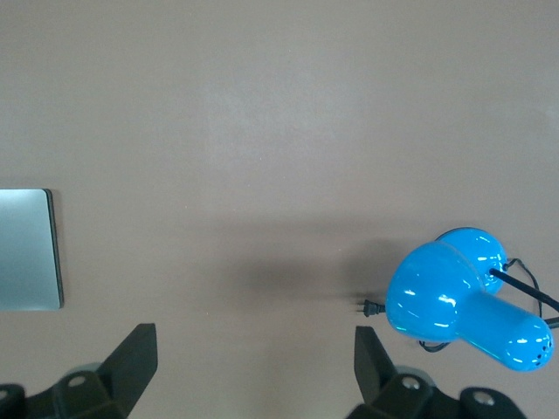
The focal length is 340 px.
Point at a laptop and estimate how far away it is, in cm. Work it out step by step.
Pixel: (30, 266)
Edge pixels: (31, 189), (31, 310)
Span in the image = 310 - 189 = 121 px
Real span ≈ 21.1 cm
Distance = focal length * real span / span in the image = 340 * 21.1 / 121 = 59.3 cm
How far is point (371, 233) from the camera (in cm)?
56.8
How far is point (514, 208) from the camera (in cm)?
55.9
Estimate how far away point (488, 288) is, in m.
0.57
